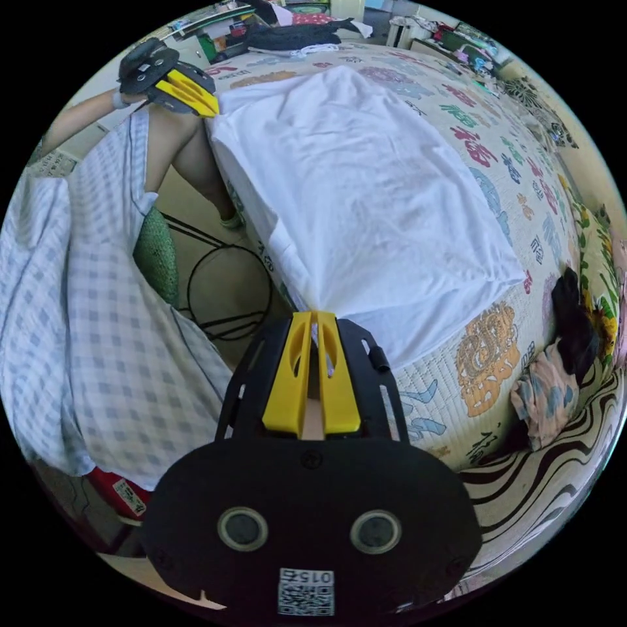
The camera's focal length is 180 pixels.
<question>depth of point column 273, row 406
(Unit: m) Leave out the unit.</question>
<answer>0.06</answer>
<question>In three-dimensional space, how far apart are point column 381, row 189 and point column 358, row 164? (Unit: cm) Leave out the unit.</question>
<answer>5</answer>
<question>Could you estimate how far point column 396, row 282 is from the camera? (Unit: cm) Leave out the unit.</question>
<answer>19</answer>
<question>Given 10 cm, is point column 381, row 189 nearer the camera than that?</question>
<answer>No.</answer>
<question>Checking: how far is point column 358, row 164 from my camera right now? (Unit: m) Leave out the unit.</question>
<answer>0.19</answer>
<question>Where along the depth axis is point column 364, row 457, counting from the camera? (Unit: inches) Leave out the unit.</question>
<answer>2</answer>
